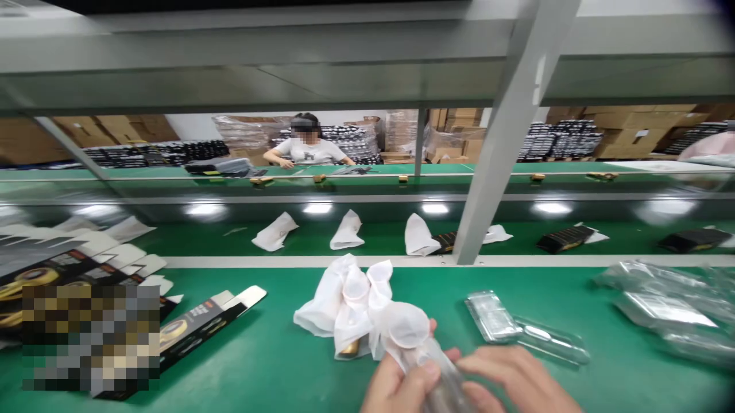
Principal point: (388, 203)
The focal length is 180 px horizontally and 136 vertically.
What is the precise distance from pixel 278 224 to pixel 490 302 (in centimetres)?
53.9

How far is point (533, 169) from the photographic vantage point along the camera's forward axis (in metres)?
1.527

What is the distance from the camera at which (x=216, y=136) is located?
4.457m

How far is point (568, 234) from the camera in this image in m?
0.445

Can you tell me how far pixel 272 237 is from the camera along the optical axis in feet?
1.549

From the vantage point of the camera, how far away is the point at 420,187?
119.1cm

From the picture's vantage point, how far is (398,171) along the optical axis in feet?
4.093

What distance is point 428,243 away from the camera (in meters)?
0.419

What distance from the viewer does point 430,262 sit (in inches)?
16.40

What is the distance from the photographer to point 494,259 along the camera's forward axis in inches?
16.51

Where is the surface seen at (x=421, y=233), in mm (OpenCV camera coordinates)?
(84, 102, 458)

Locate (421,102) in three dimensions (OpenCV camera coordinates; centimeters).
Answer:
(15.5, -62.3, 84.1)

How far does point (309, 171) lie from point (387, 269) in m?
1.218

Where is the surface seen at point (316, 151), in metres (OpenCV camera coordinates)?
(-0.554, -0.535, 1.408)
